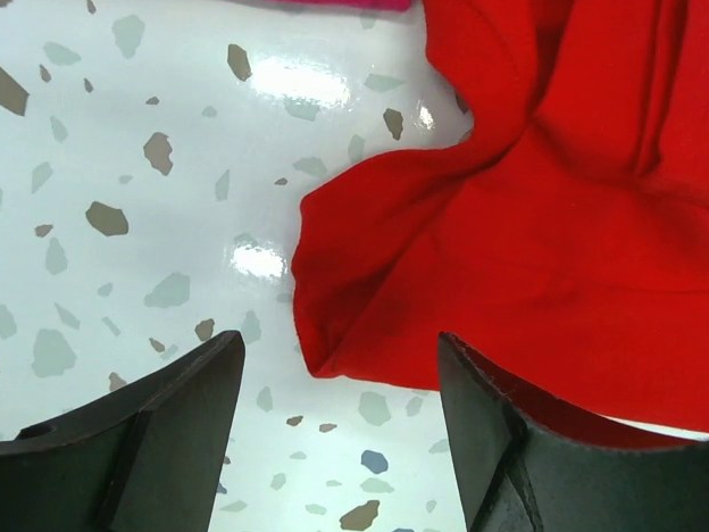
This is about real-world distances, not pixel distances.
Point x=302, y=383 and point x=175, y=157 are 11.7 cm apart.
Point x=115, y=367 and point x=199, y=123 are 12.5 cm apart.
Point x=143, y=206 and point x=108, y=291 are 4.5 cm apart.
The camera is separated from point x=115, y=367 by 21.6 cm.
